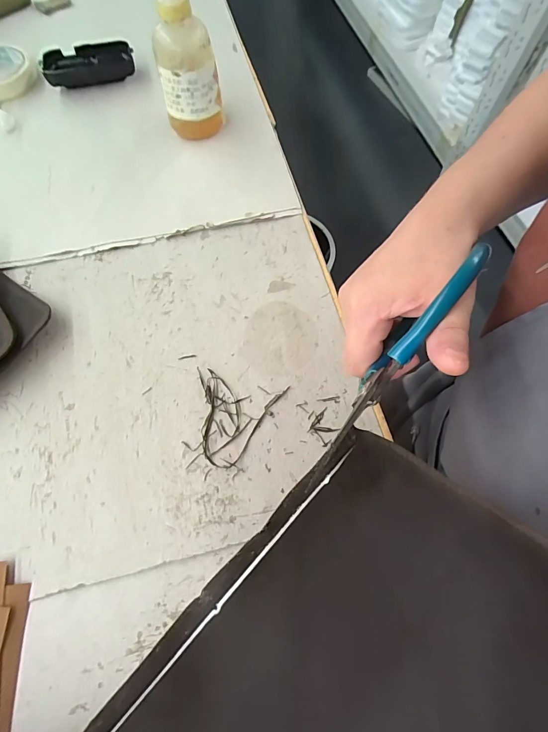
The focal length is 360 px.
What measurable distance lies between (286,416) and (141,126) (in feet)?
1.253

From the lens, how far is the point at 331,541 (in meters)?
0.167

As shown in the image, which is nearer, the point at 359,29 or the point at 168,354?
the point at 168,354

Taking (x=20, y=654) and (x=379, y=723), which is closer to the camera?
(x=379, y=723)

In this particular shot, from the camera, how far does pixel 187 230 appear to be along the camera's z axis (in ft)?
1.229

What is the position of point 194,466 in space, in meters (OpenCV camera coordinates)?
(-0.062, 0.078, 0.284)

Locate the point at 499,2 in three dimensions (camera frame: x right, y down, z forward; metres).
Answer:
(0.662, -1.066, 1.070)

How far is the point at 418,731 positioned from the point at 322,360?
0.766 ft

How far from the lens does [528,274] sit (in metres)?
0.218

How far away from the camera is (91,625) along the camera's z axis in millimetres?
243

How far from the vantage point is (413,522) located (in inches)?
6.63

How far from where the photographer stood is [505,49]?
3.491ft

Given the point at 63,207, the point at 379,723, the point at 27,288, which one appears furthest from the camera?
the point at 63,207

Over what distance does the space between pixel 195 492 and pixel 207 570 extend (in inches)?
2.11

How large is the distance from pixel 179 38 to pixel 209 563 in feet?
1.533

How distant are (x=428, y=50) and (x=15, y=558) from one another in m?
2.050

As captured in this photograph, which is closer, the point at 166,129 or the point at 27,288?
the point at 27,288

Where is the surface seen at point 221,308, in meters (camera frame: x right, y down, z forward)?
(-0.050, -0.053, 0.342)

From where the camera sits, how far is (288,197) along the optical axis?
38.9 cm

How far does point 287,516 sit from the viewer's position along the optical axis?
0.554 ft

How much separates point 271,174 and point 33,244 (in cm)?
25.9

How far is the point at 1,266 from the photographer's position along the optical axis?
0.357 metres

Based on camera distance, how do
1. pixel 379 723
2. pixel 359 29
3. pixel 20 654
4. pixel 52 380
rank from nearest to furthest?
pixel 379 723
pixel 20 654
pixel 52 380
pixel 359 29
